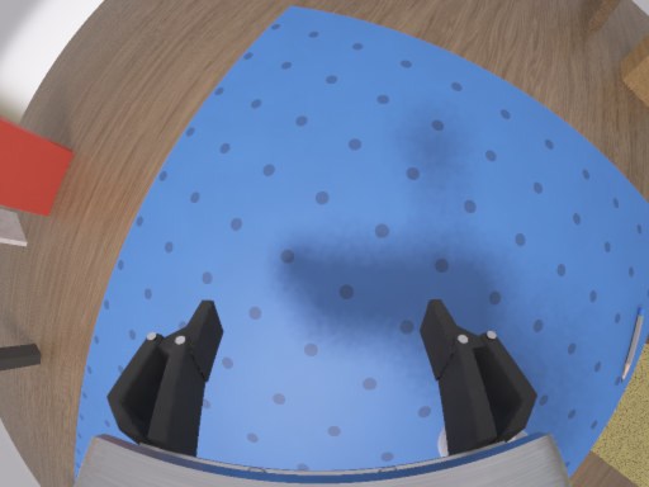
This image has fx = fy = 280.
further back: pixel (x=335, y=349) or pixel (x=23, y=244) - pixel (x=23, y=244)
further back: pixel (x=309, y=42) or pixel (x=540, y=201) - pixel (x=309, y=42)
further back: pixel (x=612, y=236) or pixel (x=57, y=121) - pixel (x=57, y=121)
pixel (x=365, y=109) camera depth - 23 centimeters
